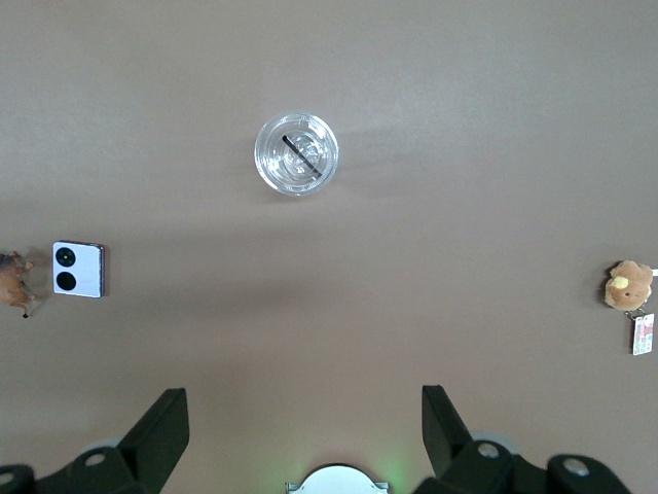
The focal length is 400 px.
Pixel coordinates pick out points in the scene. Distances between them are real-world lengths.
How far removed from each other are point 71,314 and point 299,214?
1.387 ft

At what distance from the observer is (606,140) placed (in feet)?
1.931

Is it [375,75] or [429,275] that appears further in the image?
[429,275]

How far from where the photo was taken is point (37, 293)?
0.657 metres

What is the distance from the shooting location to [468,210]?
2.013 ft

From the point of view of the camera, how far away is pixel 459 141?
593 millimetres

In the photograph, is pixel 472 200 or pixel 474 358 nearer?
pixel 472 200

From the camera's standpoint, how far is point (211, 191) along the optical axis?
616 millimetres

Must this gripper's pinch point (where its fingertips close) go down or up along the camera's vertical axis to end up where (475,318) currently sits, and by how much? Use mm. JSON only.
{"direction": "down", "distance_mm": 54}

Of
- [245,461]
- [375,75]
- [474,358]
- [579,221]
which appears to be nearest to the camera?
[375,75]

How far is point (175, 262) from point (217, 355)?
171 mm

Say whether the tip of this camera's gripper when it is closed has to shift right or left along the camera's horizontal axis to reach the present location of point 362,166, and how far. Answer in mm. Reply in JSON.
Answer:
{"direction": "right", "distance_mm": 58}

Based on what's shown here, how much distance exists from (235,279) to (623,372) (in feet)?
2.182

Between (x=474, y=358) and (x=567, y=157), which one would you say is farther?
(x=474, y=358)

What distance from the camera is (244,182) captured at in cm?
61.2

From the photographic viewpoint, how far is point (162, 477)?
0.126 meters

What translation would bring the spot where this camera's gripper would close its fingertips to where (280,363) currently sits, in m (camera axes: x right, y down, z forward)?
(-0.076, 0.135, 0.509)

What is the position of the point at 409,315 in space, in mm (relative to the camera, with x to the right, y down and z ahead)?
(128, 109, 650)

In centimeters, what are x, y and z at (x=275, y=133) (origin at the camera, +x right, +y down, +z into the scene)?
(-6.6, -13.4, 46.2)

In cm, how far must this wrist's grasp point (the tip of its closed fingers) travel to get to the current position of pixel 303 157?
35.2

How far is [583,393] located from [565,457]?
0.711 m

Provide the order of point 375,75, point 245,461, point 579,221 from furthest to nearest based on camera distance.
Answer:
point 245,461, point 579,221, point 375,75

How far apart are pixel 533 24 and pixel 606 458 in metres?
0.730

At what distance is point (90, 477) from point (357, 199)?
543 millimetres

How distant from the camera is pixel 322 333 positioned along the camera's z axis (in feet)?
2.165

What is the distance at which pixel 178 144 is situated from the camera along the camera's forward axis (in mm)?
603

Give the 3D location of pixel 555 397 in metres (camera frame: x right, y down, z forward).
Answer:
(0.384, 0.255, 0.675)
